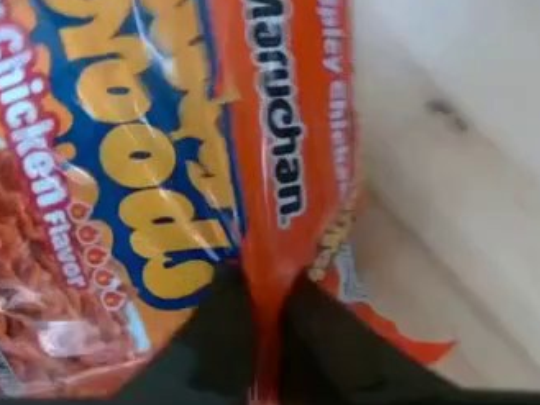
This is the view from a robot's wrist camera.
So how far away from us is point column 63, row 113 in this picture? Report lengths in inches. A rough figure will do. 4 inches.
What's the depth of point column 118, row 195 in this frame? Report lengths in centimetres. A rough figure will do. 10 centimetres.
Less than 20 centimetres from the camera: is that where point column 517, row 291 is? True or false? True.
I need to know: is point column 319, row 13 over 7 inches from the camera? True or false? False.
